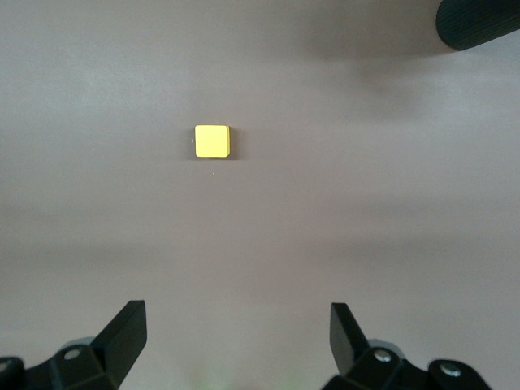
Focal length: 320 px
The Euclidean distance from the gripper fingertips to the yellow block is 373 millimetres.
